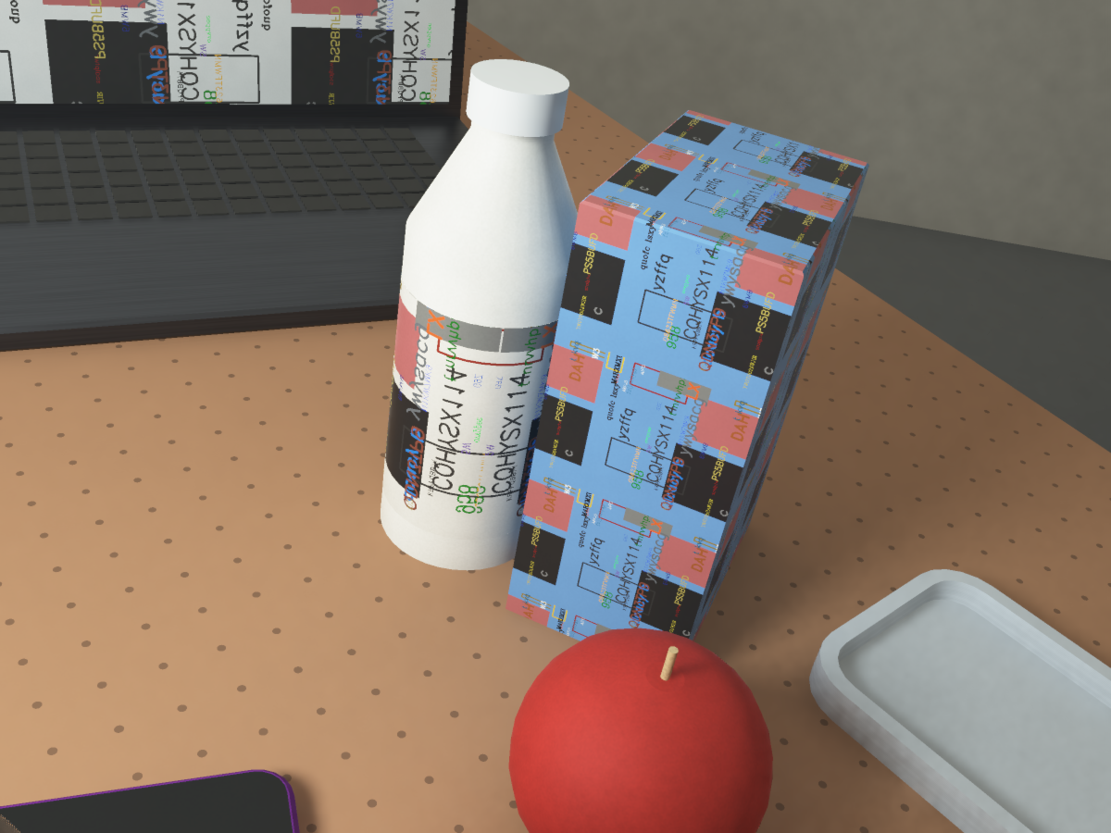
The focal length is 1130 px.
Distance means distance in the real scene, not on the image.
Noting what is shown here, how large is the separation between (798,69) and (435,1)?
2.066m

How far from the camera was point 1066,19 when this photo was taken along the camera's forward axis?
8.227 feet

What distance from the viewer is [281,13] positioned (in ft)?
2.222

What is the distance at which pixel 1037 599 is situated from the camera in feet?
1.485

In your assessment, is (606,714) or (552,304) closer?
(606,714)

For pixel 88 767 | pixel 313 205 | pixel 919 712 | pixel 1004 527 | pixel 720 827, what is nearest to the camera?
pixel 720 827

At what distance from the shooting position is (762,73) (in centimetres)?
261.3

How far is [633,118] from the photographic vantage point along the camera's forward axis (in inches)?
105.93

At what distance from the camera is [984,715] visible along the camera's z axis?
15.39 inches

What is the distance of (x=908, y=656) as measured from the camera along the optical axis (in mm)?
409

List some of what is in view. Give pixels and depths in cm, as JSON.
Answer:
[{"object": "box", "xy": [674, 372], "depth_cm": 32.6}]

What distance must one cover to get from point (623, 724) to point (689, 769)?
0.019 m

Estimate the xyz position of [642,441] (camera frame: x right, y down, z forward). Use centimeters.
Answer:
(2.6, 0.7, 34.2)

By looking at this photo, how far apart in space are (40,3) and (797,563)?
507 millimetres

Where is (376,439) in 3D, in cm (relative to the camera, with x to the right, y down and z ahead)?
(-7.5, 0.9, 47.1)

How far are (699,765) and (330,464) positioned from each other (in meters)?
0.223

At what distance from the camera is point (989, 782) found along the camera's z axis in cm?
36.7

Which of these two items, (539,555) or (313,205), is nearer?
(539,555)
